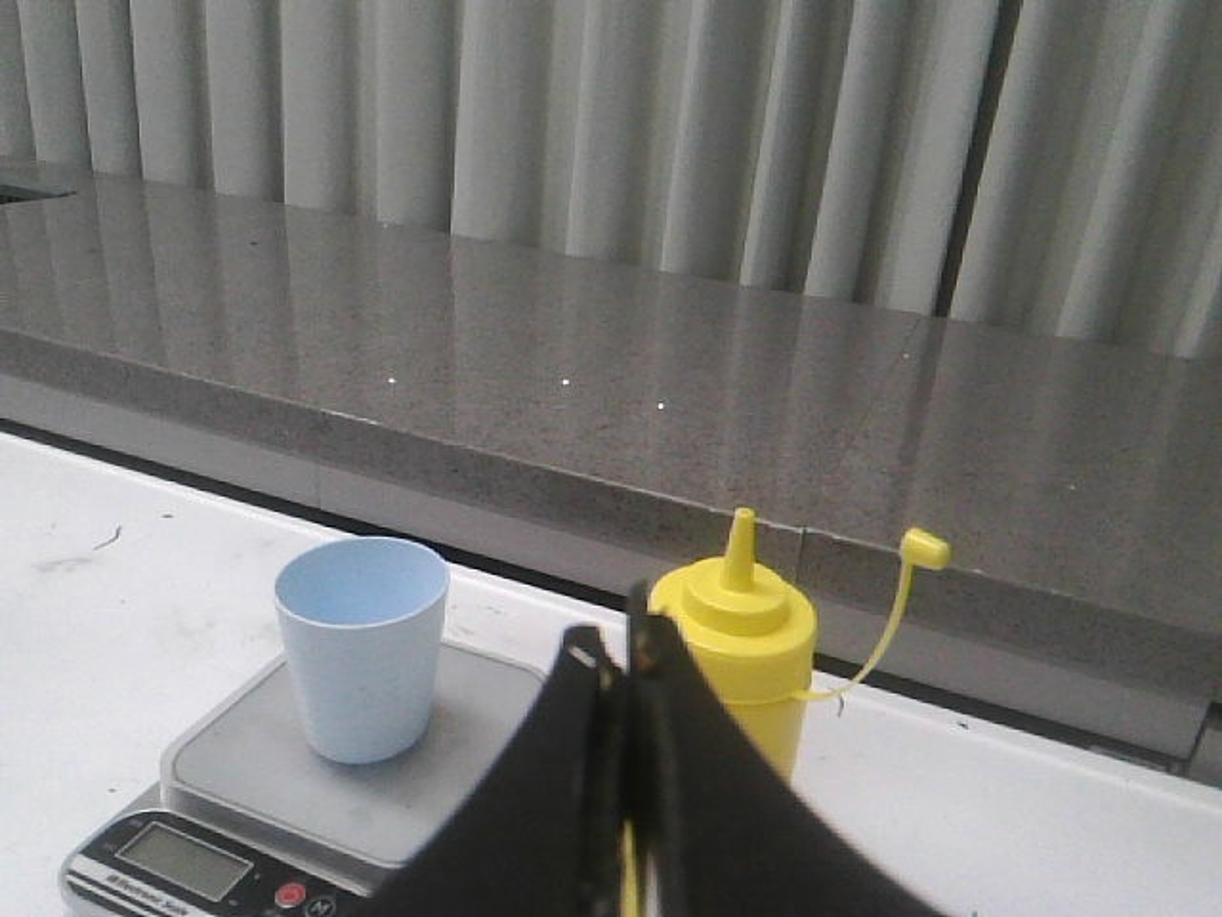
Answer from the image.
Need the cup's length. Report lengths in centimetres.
About 10.2 centimeters.
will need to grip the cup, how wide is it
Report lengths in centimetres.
About 6.4 centimeters.
